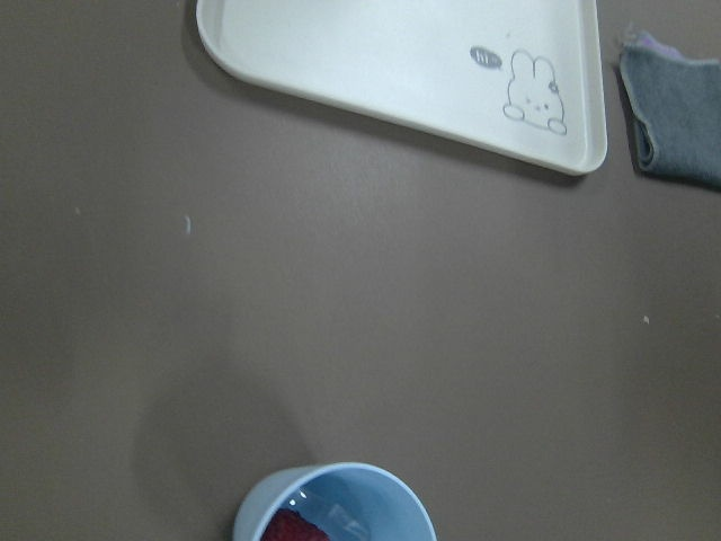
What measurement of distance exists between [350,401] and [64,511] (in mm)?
143

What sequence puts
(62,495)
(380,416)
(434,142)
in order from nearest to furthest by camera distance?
(62,495) → (380,416) → (434,142)

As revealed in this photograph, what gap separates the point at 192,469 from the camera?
25.2cm

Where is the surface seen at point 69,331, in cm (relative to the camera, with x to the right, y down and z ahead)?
(-13.7, 2.7, 24.5)

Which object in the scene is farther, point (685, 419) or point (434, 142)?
point (685, 419)

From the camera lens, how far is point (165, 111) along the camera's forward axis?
0.287m

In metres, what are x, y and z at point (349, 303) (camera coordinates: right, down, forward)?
(-0.007, 0.017, 0.304)

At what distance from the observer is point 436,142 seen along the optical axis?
0.356 m

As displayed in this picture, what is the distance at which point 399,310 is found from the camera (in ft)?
1.034

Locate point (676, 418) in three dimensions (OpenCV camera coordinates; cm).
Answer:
(23.1, 10.6, 38.3)

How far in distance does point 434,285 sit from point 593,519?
0.181m

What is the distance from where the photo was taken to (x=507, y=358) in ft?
1.107

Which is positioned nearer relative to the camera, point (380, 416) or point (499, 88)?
point (380, 416)

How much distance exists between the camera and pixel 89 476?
0.235 metres

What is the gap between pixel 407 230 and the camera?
33.1 cm

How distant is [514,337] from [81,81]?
293 mm

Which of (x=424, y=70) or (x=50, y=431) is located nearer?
(x=50, y=431)

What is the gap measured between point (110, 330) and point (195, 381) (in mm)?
47

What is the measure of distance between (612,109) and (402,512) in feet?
1.228

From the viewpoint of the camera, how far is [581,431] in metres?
0.347

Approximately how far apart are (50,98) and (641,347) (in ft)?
1.346

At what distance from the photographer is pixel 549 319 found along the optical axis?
1.175 ft

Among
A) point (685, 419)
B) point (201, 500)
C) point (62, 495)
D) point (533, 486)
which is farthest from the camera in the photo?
point (685, 419)
